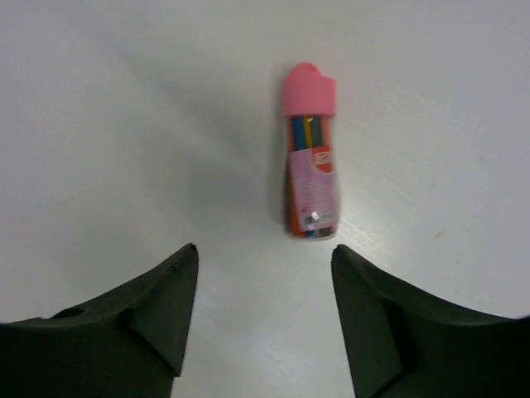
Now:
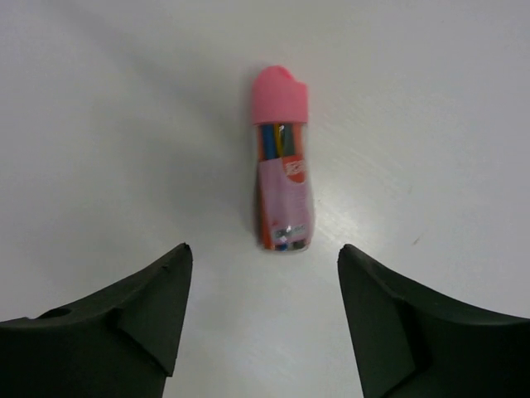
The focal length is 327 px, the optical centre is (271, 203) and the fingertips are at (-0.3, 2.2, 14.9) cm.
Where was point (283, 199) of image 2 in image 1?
[311, 187]
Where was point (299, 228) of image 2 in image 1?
[326, 216]
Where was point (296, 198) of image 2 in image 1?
[324, 187]
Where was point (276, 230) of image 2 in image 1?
[304, 217]
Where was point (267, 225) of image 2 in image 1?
[296, 212]
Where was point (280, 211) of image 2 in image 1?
[308, 199]
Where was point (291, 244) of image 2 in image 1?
[318, 231]
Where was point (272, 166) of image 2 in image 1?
[301, 156]
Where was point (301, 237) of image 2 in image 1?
[327, 224]
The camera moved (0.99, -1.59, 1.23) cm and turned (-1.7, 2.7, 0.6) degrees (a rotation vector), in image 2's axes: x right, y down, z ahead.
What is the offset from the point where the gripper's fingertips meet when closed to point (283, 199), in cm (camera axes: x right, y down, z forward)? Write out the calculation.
Match in image 1: (311, 187)
Lens distortion: small
Corrected for the turn = (311, 187) rotated by (1.7, -2.7, -0.6) degrees = (295, 177)
Disparity in y = 177 - 199 = -22 px
Pixels from centre = 177 - 203 = -26 px
Depth = (focal length * move down - pixels from centre * move ahead) / disparity = (327 * (-1.59) - (-26) * 1.23) / (-22) = (-519.93 - (-31.98)) / (-22) = -487.95 / (-22) = 22.2 cm
Right of the camera = (x - centre x) * depth / focal length = (283 - 271) * 22.2 / 327 = 0.8 cm
Down from the camera = (y - centre y) * depth / focal length = (199 - 203) * 22.2 / 327 = -0.3 cm
Offset = (right, down, depth) - fingertips = (0.8, -0.3, 22.2) - (-0.3, 2.2, 14.9) = (1.1, -2.5, 7.3) cm
Is that point where the fingertips would close? no
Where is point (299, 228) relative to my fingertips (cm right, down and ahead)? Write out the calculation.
Match in image 1: (326, 216)
Lens distortion: small
Corrected for the turn = (326, 216) rotated by (1.7, -2.7, -0.6) degrees = (310, 206)
Disparity in y = 206 - 228 = -22 px
Pixels from centre = 206 - 203 = 3 px
Depth = (focal length * move down - pixels from centre * move ahead) / disparity = (327 * (-1.59) - 3 * 1.23) / (-22) = (-519.93 - 3.69) / (-22) = -523.62 / (-22) = 23.8 cm
Right of the camera = (x - centre x) * depth / focal length = (299 - 271) * 23.8 / 327 = 2.0 cm
Down from the camera = (y - centre y) * depth / focal length = (228 - 203) * 23.8 / 327 = 1.8 cm
Offset = (right, down, depth) - fingertips = (2.0, 1.8, 23.8) - (-0.3, 2.2, 14.9) = (2.3, -0.4, 8.9) cm
Is that point where the fingertips would close? no
